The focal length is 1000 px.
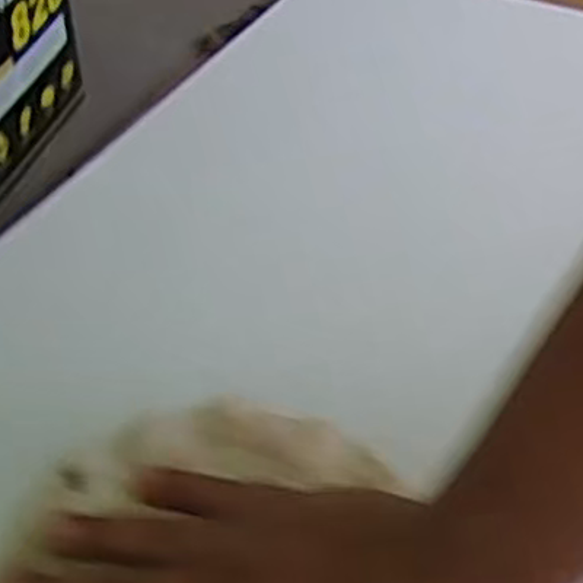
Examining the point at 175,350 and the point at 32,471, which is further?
the point at 175,350

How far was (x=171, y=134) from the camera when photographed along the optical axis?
2.200 ft

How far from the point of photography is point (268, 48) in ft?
2.37

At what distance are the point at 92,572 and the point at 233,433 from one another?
88mm

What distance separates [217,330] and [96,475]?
0.25 metres

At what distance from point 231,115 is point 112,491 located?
0.33m

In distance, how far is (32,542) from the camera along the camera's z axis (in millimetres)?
425

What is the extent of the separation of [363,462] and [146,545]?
10.2 centimetres

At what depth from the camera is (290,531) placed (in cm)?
39.5

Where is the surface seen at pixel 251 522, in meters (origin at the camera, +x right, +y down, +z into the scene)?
(-0.016, 0.090, 0.408)

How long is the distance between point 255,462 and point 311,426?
3.1cm

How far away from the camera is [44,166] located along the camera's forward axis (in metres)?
0.70

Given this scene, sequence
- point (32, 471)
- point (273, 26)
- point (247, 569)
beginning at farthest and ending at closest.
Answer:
point (273, 26), point (32, 471), point (247, 569)

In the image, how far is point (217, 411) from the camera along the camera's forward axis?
47.2 cm

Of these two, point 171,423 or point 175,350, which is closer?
point 171,423

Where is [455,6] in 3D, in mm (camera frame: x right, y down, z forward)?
(126, -218, 745)

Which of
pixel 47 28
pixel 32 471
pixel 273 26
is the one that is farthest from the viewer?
pixel 273 26

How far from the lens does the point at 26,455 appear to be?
1.869 ft

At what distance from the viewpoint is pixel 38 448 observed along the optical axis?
0.58m

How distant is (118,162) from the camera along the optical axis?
64.8 cm

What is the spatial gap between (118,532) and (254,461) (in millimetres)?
68

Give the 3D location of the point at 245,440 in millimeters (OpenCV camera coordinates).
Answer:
(-21, 67, 461)

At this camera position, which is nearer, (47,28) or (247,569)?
(247,569)
